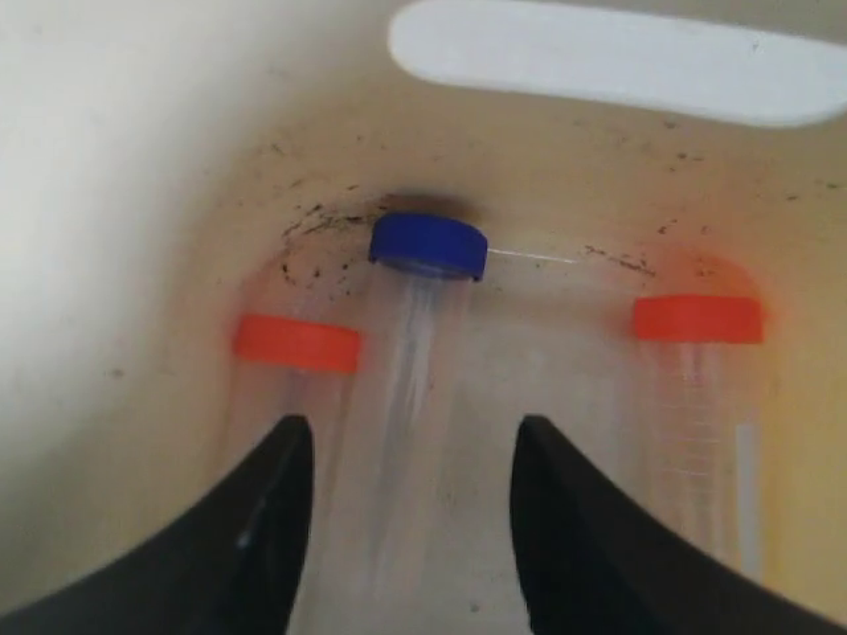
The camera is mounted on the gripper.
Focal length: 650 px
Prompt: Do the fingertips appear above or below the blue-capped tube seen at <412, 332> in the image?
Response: below

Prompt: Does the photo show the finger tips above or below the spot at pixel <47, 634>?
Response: above

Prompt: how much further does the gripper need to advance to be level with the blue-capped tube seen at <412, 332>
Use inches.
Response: 3.2

